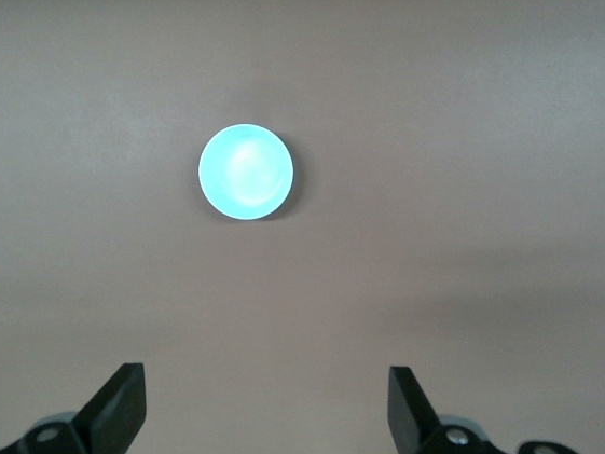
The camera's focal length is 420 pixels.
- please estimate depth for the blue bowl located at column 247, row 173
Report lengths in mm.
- Looks like 565 mm.
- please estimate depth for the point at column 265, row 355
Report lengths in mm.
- Looks like 602 mm.
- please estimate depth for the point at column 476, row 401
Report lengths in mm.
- Looks like 600 mm.
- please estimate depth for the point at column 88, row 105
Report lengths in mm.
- Looks like 564 mm.
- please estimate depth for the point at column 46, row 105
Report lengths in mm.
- Looks like 566 mm.
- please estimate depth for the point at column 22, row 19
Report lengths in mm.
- Looks like 552 mm.
